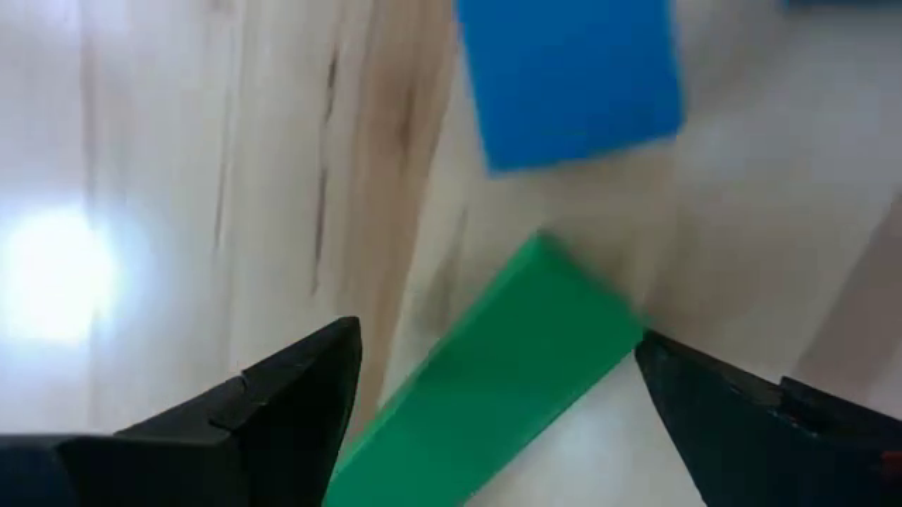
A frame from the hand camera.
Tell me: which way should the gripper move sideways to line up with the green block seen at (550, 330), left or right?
right

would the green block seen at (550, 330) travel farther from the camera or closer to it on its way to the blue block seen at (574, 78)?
closer

